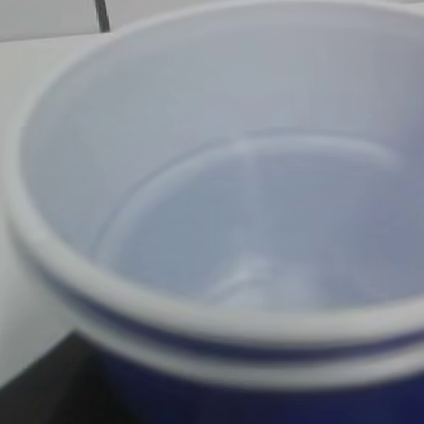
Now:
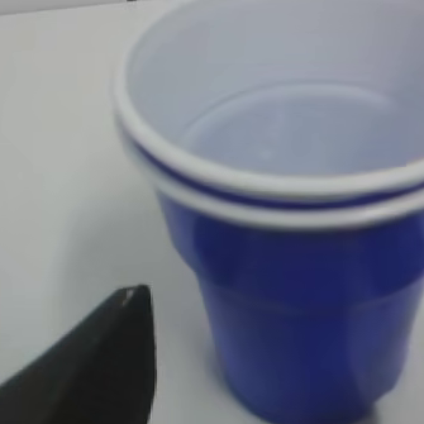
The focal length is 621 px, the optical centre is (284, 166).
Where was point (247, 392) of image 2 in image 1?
out of view
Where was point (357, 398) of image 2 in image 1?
out of view
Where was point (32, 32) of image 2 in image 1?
out of view
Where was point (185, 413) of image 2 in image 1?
out of view
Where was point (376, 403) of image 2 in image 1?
out of view
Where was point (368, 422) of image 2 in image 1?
out of view
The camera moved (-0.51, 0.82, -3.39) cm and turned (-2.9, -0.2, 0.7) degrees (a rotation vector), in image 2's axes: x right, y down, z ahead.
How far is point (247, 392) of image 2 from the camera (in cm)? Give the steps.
Match in image 1: out of view, so can't triangulate
Depth ≈ 14.8 cm
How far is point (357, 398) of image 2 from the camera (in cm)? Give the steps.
Match in image 1: out of view, so can't triangulate
Depth ≈ 14.4 cm
